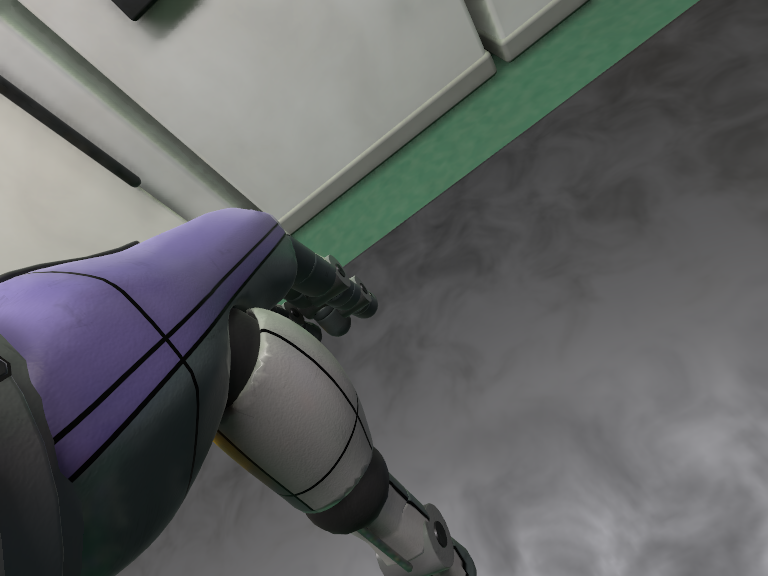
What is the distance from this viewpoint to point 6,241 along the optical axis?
1.493m

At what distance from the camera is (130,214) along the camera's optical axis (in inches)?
61.50

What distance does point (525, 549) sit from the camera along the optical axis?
31.6 cm

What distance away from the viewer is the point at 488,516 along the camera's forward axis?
0.340m

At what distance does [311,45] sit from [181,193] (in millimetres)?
681

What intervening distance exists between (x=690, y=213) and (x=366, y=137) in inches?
56.14

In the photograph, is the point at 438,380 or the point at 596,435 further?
the point at 438,380

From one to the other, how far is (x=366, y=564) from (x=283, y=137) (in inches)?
57.61

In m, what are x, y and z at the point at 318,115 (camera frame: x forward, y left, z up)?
(1.560, 0.229, 0.604)

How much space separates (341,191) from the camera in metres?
1.778

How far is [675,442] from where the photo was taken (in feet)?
0.988

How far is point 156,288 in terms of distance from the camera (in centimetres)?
7.2

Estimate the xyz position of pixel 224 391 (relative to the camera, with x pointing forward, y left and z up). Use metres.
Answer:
(0.078, 0.028, -0.018)

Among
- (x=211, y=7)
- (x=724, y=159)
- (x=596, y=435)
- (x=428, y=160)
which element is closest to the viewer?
(x=596, y=435)

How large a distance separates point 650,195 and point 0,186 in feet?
5.724

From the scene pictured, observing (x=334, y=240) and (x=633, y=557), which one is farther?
(x=334, y=240)

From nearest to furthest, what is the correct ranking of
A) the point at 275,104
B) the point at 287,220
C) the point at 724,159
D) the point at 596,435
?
1. the point at 596,435
2. the point at 724,159
3. the point at 275,104
4. the point at 287,220

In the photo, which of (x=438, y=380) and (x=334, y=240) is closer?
(x=438, y=380)

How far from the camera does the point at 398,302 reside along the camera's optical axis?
1.639 feet

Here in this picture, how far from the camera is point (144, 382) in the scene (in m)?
0.061

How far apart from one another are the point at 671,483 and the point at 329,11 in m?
1.488

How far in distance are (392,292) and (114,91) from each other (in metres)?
1.431

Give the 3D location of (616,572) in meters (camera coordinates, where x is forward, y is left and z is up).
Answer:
(0.283, -0.148, -0.181)
